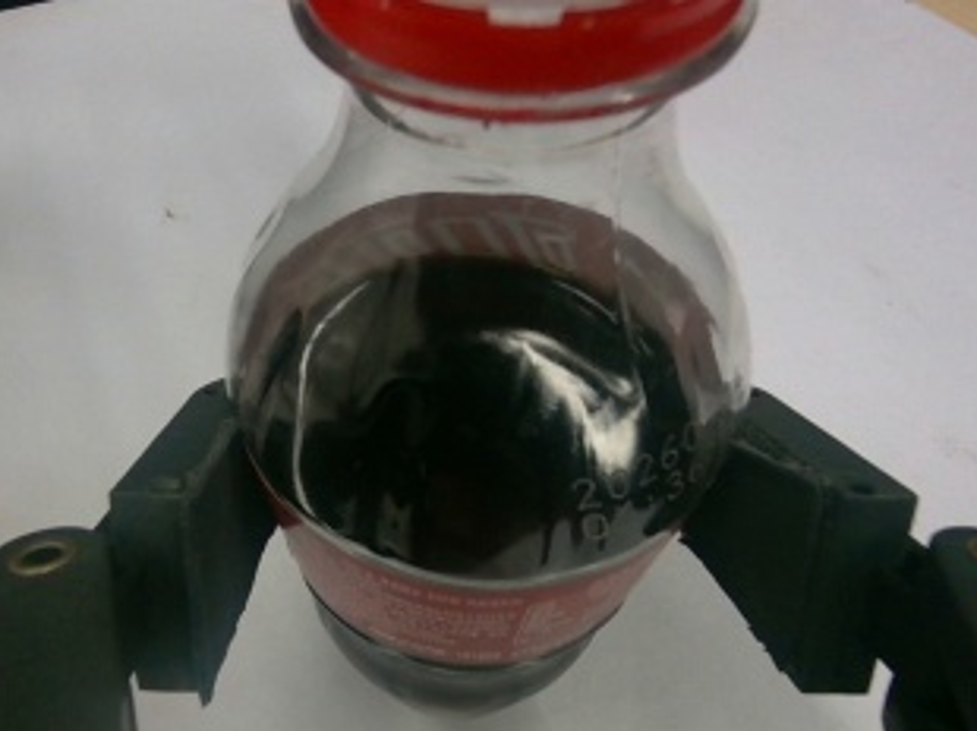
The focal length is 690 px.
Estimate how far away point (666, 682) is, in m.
0.172
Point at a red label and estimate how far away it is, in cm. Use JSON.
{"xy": [464, 625], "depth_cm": 8.1}
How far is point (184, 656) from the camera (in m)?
0.073
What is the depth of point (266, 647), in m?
0.177
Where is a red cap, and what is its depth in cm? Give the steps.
Position in the image: (490, 45)
Opposite edges: (341, 47), (713, 47)
Apparent size = 713 − 341 = 372 px
True size ≈ 2.7 cm
Distance = focal length × true size ÷ apparent size = 690 × 2.7 ÷ 372 = 5.0 cm
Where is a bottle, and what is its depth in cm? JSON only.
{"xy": [490, 382], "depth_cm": 6.8}
